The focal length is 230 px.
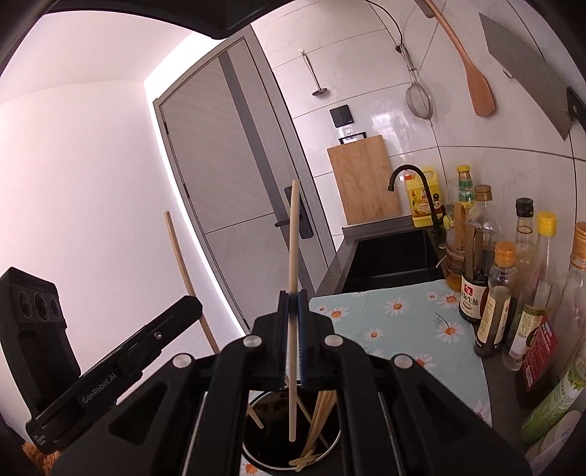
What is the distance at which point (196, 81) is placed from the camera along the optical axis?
1.035 meters

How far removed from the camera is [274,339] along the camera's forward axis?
0.266 ft

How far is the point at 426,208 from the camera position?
79.0 cm

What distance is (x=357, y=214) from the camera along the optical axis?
0.984m

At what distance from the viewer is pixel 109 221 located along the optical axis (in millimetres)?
987

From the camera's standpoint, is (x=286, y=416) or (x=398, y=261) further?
(x=398, y=261)

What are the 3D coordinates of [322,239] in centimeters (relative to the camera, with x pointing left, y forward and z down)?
(-16.0, 114.7, -1.6)

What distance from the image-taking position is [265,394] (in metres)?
0.195

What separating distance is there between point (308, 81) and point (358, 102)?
0.248 meters

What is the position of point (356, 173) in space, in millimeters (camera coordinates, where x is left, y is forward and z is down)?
(-283, 915, -303)

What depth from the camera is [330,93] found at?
32.36 inches

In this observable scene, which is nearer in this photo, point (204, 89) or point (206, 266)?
point (204, 89)

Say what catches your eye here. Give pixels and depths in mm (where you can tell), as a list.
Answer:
- daisy-print cloth (403,315): 439 mm
- desk (493,370)

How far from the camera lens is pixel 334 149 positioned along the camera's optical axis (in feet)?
2.986

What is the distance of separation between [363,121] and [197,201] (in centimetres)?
112.3

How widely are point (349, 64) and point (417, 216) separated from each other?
727 millimetres

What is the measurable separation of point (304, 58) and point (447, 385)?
4.022ft

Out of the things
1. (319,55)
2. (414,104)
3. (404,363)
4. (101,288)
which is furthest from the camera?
(101,288)
